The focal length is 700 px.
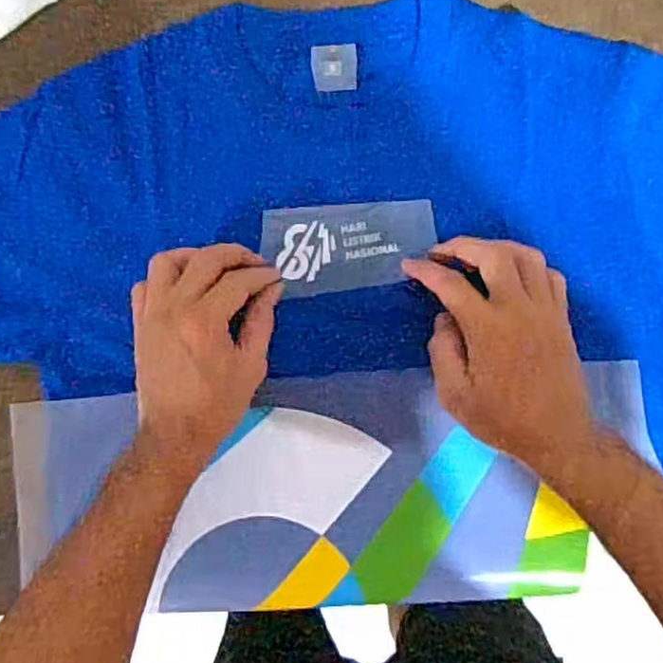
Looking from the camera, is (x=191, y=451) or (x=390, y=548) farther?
(x=390, y=548)

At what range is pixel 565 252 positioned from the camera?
1.628 feet

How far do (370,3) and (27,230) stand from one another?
30.3 cm

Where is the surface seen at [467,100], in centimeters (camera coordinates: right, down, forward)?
(9.7, -16.8, 49.6)

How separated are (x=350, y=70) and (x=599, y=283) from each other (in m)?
0.233

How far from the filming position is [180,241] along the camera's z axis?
0.508 metres

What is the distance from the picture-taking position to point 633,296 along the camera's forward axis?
49.3 cm

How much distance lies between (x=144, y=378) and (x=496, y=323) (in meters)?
0.228

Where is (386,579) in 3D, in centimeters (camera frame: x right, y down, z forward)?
(3.6, 16.7, 49.6)

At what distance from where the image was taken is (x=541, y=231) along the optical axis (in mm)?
497

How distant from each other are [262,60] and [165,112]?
0.081 metres

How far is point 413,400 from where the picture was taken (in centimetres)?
49.9

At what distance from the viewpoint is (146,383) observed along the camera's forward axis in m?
0.453

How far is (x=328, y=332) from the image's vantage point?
0.505 m

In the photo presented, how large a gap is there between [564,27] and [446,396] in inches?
11.28

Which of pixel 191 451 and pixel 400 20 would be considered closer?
pixel 191 451

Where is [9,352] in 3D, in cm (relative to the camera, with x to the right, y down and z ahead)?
(-23.1, 1.4, 49.0)

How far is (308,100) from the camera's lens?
0.503m

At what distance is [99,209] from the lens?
0.496m

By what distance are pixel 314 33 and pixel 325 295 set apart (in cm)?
19.2
